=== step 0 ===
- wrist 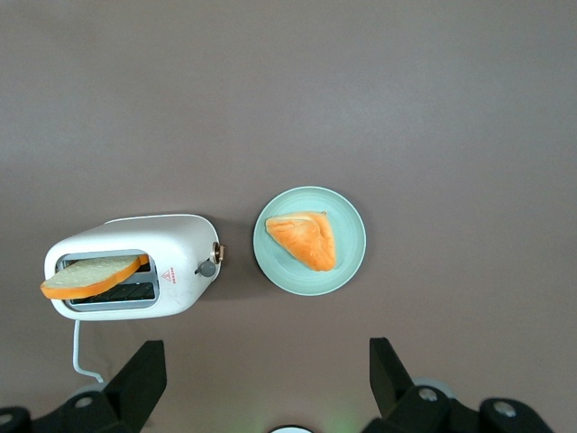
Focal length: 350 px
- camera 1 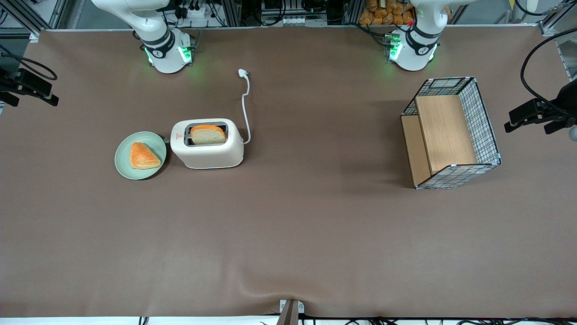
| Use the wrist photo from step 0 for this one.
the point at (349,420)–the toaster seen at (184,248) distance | 0.499m. |
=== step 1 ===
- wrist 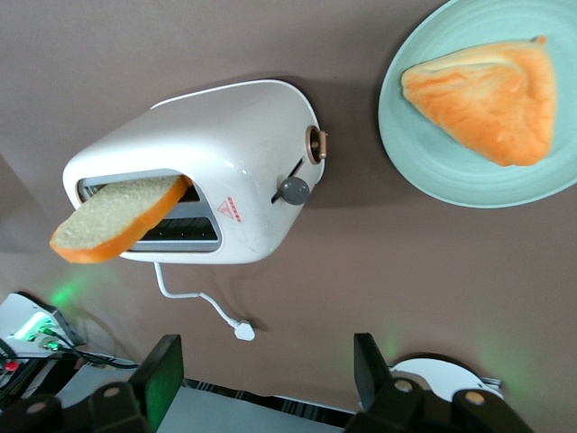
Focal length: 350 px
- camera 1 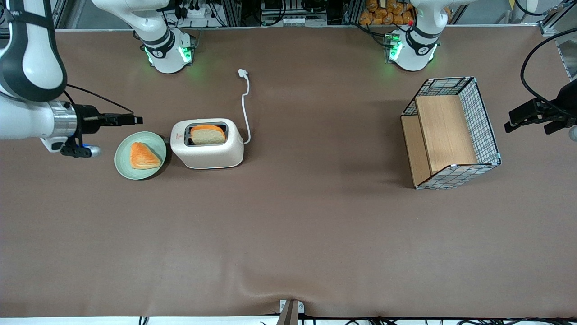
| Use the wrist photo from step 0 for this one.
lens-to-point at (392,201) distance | 0.621m. |
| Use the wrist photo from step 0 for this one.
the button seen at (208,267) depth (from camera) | 0.508m. |
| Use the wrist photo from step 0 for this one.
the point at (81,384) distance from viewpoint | 0.707m. |
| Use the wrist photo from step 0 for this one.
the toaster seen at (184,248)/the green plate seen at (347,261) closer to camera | The toaster. |
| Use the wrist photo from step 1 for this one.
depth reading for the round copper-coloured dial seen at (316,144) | 0.349m. |
